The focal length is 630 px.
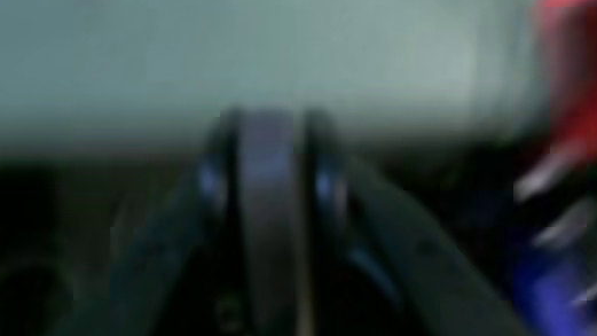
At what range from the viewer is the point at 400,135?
189mm

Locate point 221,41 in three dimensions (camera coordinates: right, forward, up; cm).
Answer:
(-2.1, 17.8, 3.5)

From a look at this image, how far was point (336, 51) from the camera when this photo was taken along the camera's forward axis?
0.184 m

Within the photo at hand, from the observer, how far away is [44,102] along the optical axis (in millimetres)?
167

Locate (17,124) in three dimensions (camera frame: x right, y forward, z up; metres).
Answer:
(-0.074, 0.166, 0.011)

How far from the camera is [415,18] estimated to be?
0.189 metres

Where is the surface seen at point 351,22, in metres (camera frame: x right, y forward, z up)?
(0.015, 0.185, 0.042)

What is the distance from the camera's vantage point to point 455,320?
0.068m

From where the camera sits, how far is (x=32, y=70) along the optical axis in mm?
166

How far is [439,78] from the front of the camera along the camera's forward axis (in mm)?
190

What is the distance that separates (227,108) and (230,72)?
0.010 m

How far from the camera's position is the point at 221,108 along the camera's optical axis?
0.177m

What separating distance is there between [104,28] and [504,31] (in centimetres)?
11.8

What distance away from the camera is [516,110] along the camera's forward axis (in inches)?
7.71
